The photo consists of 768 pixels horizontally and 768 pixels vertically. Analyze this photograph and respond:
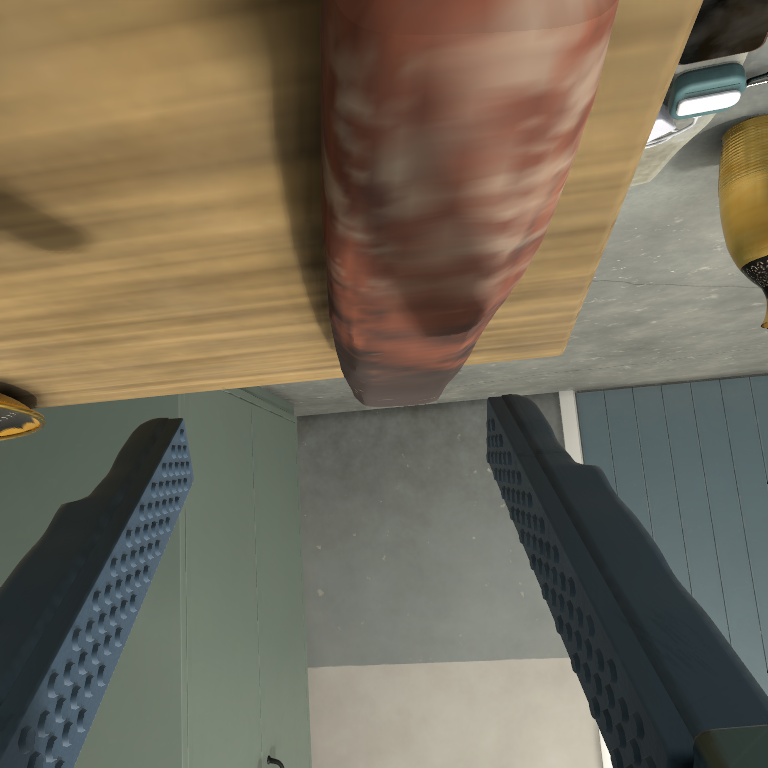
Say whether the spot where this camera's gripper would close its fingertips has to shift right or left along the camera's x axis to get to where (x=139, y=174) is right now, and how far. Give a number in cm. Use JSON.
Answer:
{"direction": "left", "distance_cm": 4.0}

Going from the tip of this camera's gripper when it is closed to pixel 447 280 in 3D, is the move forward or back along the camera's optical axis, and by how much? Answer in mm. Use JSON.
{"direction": "back", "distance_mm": 30}

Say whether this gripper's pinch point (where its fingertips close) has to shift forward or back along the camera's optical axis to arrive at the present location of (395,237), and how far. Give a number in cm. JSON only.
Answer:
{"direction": "back", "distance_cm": 5.1}

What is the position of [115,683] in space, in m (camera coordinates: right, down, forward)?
(-0.538, 0.600, 1.390)

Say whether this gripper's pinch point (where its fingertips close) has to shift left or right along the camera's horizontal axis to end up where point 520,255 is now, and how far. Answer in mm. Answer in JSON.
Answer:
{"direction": "right", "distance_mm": 37}

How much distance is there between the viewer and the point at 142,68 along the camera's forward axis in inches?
4.39

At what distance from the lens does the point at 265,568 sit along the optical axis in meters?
1.911

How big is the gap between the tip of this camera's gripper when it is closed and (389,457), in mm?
2391

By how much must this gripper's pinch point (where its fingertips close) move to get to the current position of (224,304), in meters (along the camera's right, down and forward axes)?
(-0.042, -0.039, 0.062)

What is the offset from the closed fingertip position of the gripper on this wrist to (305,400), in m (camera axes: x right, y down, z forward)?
(-0.251, 0.042, 2.147)

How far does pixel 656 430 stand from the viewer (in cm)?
241.3

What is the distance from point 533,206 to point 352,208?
0.094 ft

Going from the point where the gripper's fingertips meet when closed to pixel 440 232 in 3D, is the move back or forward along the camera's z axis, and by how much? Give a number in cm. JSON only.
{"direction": "back", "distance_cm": 5.1}

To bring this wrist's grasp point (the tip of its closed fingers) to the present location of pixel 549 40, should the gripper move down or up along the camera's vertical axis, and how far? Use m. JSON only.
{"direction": "up", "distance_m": 0.049}

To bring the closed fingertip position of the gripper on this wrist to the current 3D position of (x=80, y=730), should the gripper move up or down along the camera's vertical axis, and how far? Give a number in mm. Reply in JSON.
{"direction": "down", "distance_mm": 35}

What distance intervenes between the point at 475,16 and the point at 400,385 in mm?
174

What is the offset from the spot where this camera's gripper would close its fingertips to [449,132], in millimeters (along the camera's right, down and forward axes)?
(19, -45, -79)

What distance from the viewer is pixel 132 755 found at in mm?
1359

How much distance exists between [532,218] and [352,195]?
0.031 meters

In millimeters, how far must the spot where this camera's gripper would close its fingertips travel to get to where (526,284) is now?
97
